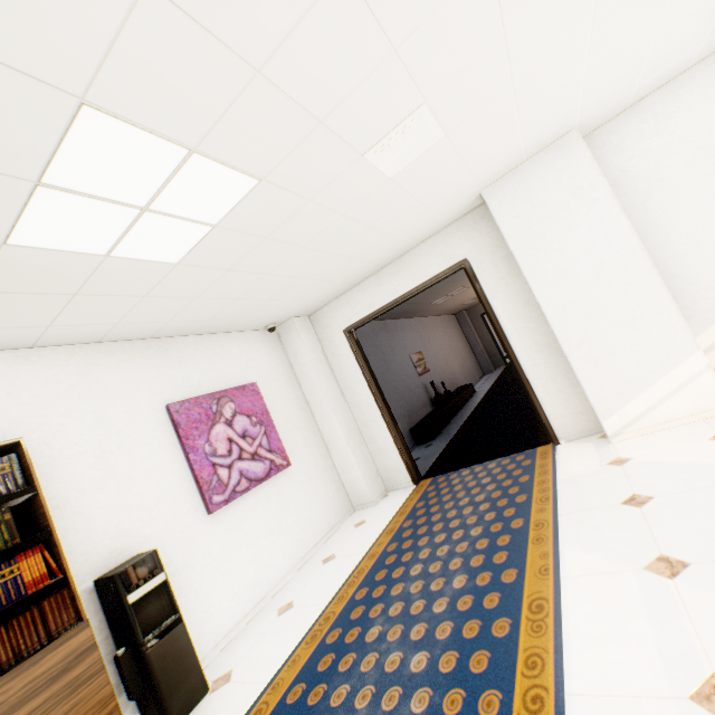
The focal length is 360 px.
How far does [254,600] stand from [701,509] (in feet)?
12.3

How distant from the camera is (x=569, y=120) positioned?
129 inches

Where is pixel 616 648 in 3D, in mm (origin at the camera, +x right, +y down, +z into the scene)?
(1173, 1320, 1621)

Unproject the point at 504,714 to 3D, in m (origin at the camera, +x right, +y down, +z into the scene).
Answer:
(0.64, 1.55, 1.55)

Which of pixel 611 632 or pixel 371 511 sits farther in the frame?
pixel 371 511

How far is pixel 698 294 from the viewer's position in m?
3.52

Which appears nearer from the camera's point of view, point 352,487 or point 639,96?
point 639,96

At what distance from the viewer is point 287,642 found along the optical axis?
2.80 m

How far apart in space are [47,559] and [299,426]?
121 inches

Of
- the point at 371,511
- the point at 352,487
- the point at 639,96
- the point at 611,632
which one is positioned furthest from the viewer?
the point at 352,487

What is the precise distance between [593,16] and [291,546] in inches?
205

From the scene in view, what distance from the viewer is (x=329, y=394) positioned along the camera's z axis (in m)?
5.31

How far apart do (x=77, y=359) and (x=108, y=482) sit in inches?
44.6

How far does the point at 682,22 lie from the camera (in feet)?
8.58

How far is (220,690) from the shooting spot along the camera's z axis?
102 inches

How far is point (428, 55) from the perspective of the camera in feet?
6.23

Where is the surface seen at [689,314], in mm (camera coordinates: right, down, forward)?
(3319, -430, 3570)

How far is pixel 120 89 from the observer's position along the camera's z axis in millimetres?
1410

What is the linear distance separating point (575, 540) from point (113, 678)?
3.39m

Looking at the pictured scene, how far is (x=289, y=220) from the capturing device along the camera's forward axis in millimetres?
2840

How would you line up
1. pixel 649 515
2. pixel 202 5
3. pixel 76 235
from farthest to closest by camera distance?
pixel 649 515, pixel 76 235, pixel 202 5

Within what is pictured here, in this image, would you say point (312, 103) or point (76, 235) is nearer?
point (312, 103)

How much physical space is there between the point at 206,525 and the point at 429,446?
4708 mm
